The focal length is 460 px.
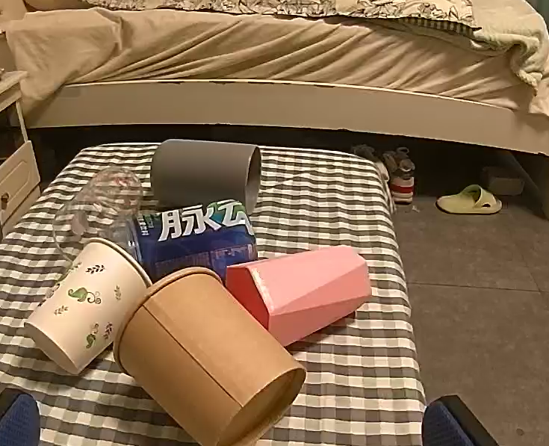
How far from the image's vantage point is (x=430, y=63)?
4.037 ft

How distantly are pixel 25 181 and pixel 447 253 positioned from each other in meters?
1.30

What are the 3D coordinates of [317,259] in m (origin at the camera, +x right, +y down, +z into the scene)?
(0.031, 0.026, 0.331)

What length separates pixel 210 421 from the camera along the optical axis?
0.22 metres

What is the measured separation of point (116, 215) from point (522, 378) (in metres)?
0.95

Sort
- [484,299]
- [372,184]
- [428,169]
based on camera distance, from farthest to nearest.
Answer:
[428,169], [484,299], [372,184]

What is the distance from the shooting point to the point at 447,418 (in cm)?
9.4

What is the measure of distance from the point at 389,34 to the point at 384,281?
1.02m

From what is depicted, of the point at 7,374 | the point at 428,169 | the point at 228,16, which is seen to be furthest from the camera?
the point at 428,169

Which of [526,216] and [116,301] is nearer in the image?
[116,301]

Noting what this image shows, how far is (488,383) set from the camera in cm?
91.4

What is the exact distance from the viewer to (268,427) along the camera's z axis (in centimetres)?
27.0

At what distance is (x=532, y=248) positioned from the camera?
1.34 meters

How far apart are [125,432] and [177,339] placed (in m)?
0.09

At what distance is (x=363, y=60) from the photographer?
4.074 feet

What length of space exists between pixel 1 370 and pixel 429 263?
116.7cm

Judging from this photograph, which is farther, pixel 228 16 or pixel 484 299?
pixel 228 16

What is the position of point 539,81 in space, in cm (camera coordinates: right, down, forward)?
(80.6, -43.8, 118.5)

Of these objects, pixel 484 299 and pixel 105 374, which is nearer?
pixel 105 374

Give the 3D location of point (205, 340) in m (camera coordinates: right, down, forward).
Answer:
(-0.037, 0.062, 0.238)

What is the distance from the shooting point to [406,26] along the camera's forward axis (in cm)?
118.7

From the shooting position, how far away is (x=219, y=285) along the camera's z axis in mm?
280

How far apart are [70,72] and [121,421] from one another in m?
1.27
